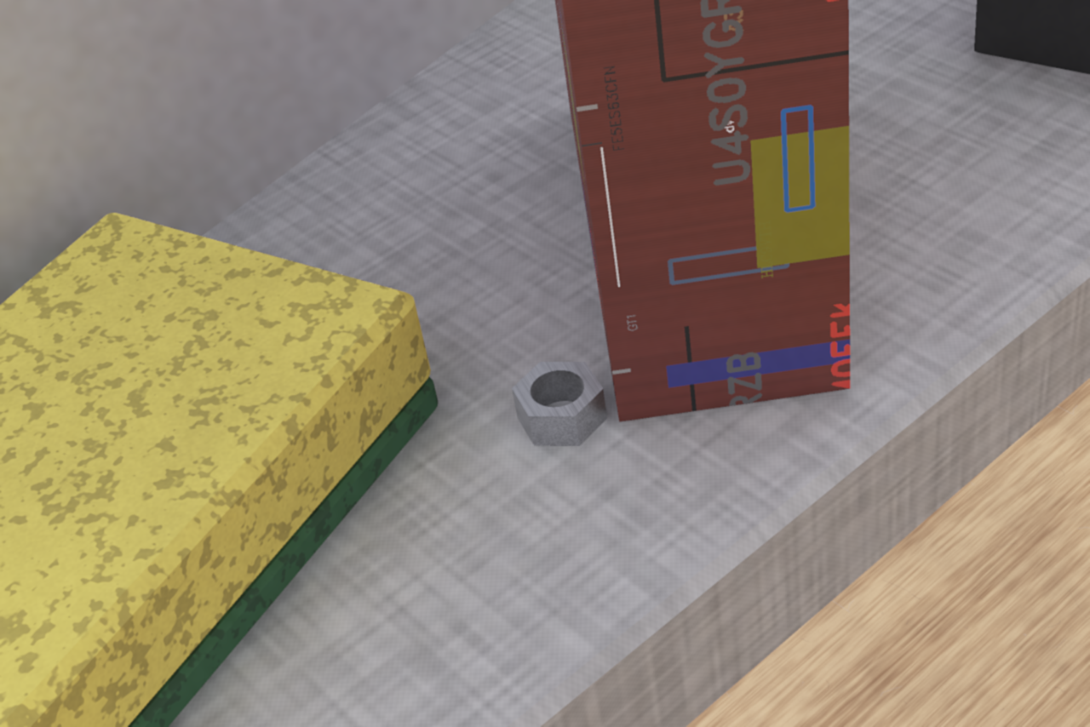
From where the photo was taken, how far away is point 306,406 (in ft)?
0.762

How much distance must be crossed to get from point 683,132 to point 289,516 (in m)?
0.079

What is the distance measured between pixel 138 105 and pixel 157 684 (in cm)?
11.7

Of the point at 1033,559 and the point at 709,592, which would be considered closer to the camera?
the point at 709,592

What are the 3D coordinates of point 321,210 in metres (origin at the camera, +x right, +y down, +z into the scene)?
(-0.044, -0.030, 0.312)

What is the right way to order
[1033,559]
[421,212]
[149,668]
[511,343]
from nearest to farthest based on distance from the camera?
[149,668] < [511,343] < [421,212] < [1033,559]

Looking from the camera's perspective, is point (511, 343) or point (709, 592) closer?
point (709, 592)

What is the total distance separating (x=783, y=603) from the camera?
0.813 ft

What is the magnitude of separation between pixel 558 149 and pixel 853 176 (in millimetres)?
59

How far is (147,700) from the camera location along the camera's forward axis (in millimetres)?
215

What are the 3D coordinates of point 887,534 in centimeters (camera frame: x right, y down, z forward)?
(5.6, 2.8, 26.2)

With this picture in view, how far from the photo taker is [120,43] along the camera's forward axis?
0.280 metres

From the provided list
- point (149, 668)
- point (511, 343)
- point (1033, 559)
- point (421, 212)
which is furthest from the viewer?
point (1033, 559)

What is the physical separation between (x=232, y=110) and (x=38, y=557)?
118 mm

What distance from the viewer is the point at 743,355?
24.7 cm

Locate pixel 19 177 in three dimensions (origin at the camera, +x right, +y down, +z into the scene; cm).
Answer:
(-9.0, -3.2, 27.2)

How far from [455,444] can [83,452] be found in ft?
0.192

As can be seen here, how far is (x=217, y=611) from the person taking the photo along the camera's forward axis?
0.224 meters

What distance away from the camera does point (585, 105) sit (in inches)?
8.50

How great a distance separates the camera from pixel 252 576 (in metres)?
0.229

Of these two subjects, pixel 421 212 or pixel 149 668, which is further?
pixel 421 212

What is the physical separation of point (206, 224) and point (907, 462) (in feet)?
0.467

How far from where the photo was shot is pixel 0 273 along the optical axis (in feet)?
0.902
